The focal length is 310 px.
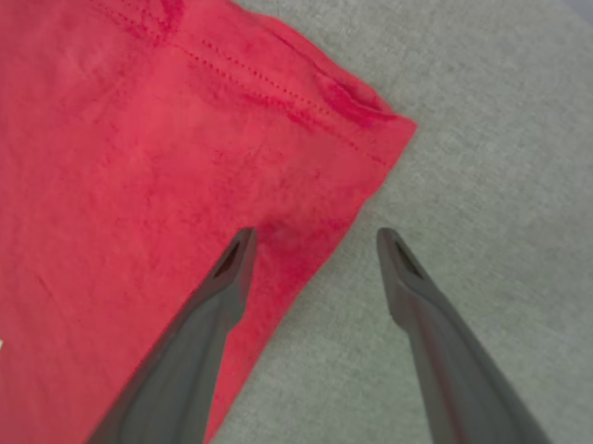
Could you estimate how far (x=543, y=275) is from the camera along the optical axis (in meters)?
0.121

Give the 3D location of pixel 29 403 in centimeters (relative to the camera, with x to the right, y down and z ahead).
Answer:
(-11.3, 7.7, 12.5)

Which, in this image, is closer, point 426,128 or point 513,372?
point 426,128

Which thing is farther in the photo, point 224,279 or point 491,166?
point 491,166

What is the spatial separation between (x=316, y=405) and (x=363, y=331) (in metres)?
0.040

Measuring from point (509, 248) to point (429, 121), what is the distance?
0.062m

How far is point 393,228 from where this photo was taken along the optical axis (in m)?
0.112

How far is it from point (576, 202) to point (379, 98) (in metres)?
0.095

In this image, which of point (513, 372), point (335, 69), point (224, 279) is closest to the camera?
point (224, 279)

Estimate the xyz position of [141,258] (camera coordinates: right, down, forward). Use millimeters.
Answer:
(-60, 14, 118)

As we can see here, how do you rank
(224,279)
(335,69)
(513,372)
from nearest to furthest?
(224,279), (335,69), (513,372)

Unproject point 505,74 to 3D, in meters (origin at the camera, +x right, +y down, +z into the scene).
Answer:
(0.078, -0.055, 0.105)

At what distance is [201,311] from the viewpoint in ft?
0.234

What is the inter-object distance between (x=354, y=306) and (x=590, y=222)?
108mm

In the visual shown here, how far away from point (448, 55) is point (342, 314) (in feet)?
0.342

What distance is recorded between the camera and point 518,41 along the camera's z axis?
0.339ft

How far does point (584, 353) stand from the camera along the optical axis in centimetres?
13.1

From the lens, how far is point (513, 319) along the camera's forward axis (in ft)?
0.406

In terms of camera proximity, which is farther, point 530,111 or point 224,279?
point 530,111

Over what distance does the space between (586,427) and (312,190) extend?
19.6 cm

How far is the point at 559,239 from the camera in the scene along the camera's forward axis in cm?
11.8

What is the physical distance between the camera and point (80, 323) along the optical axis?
0.120 m

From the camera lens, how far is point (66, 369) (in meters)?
0.123
